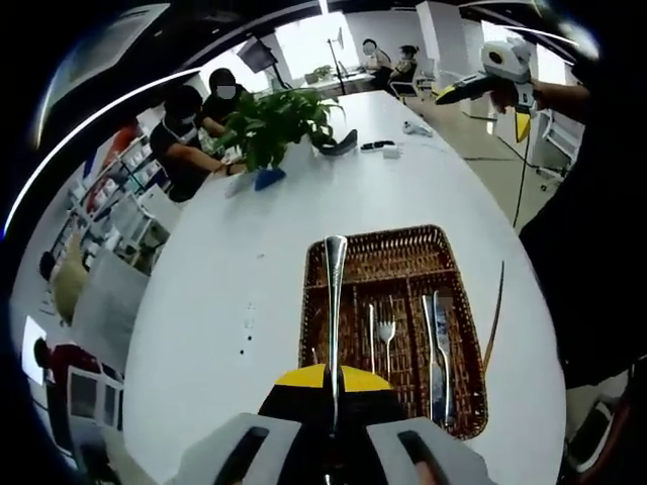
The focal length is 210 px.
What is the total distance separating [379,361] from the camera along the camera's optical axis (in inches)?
11.39

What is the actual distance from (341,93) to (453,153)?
9.503 feet

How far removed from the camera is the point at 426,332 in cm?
29.7

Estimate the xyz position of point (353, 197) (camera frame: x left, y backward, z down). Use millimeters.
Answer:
(-48, -523, -159)

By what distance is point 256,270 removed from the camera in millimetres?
450

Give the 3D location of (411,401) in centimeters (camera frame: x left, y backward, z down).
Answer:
(-11.1, -24.1, 20.3)

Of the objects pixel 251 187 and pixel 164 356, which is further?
pixel 251 187

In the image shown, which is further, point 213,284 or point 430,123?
point 430,123

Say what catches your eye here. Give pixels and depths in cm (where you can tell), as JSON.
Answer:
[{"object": "white table", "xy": [243, 273], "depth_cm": 45.2}, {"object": "wicker tray", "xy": [405, 248], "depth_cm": 39.3}, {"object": "utensil", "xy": [335, 313]}, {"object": "fork", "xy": [387, 338], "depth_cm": 30.4}]

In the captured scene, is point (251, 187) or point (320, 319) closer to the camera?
point (320, 319)

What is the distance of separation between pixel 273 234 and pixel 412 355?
1.322ft

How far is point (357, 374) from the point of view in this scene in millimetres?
92

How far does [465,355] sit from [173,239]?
0.968m

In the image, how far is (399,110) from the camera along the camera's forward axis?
0.877m

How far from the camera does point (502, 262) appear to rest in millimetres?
327

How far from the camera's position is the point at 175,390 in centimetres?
30.0

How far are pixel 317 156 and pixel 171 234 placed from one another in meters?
0.692

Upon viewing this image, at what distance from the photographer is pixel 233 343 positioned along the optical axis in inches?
13.97
